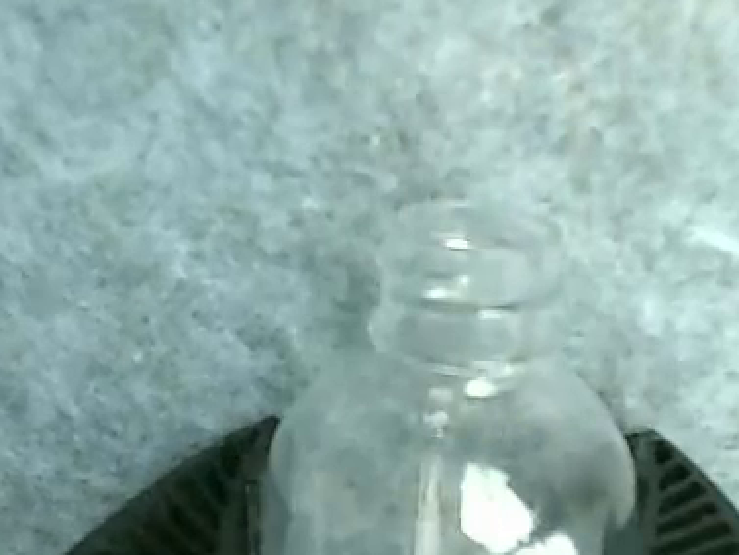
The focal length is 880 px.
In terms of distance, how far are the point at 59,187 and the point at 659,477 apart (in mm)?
81

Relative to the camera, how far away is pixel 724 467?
0.122 meters

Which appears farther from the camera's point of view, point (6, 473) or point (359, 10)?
point (6, 473)

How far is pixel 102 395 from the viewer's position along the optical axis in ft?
0.389

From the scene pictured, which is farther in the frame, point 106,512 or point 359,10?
point 106,512

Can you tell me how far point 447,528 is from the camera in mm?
105

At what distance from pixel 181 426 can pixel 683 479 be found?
65 millimetres

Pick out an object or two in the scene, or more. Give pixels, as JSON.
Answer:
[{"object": "clear bottle", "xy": [438, 459]}]

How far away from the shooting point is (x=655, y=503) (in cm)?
10.4

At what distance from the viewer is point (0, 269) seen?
112 mm

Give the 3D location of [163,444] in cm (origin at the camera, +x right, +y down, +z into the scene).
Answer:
(-2.8, 2.3, 12.1)

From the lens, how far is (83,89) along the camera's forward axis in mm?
105

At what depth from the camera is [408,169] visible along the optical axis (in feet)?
0.355

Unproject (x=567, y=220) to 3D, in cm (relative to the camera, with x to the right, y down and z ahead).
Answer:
(2.5, -0.7, 11.0)

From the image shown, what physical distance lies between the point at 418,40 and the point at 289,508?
0.059 meters

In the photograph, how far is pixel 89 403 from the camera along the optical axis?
0.119 metres
